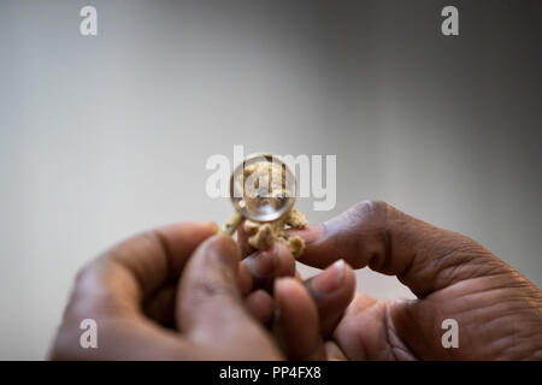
In three-dimensional space, how far apart are the surface at (522, 300) and the magnifying glass seen at (260, 190), in millimetres?
Answer: 91 mm.
The magnifying glass is how far from the camera, in millimetres?
Answer: 155 mm.
Not the pixel distance, the real one: how far is the surface at (440, 313) from the surface at (495, 327), in millimetres?
Answer: 17 mm.
Tell me the distance from the camera to the surface at (495, 327). (Unit: millimetres)
Answer: 151 mm.
what depth is the surface at (522, 300) at
(Unit: millimetres)
Answer: 154 mm.
the depth at the surface at (440, 313), in millimetres?
Answer: 158 mm.
Guess how far the surface at (528, 300) is from the lens. (Unit: millimetres)
Answer: 155 mm.
